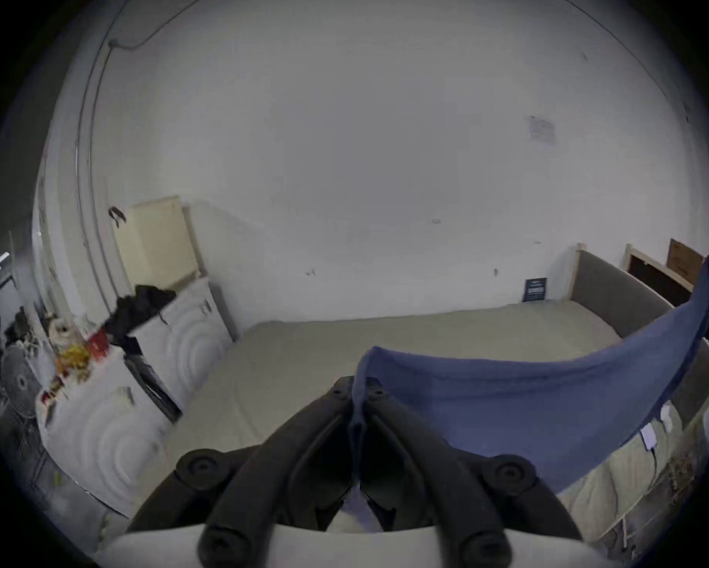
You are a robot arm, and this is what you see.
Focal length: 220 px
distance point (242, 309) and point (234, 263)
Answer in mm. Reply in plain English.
The distance separating point (242, 309) and point (234, 263) is roughly 316 millimeters.

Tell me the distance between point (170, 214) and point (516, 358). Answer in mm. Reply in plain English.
The segment joining point (170, 214) and point (516, 358) has a length of 1751 millimeters.

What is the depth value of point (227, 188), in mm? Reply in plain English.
From where the picture was taken, point (227, 188) is about 993 millimeters away.

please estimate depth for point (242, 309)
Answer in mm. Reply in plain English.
Point (242, 309) is at a depth of 1293 millimeters.

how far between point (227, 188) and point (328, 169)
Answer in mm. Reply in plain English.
Measured point to point, point (227, 188) and point (328, 169) are 573 millimeters apart.

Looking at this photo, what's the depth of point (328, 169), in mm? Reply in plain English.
The camera's distance to point (328, 169) comes out to 926 millimeters.

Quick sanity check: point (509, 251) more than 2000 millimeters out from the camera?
No.

